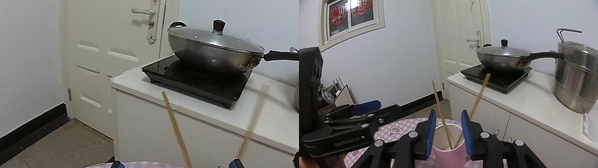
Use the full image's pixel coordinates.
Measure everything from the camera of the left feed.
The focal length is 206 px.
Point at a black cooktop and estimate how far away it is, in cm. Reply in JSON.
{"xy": [198, 80], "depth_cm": 56.1}
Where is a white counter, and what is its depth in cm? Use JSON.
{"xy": [275, 126], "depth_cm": 47.8}
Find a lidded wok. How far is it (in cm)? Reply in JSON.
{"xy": [215, 50], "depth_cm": 51.3}
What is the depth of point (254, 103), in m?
0.579
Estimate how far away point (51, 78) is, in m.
1.421
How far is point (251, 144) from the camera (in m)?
0.455
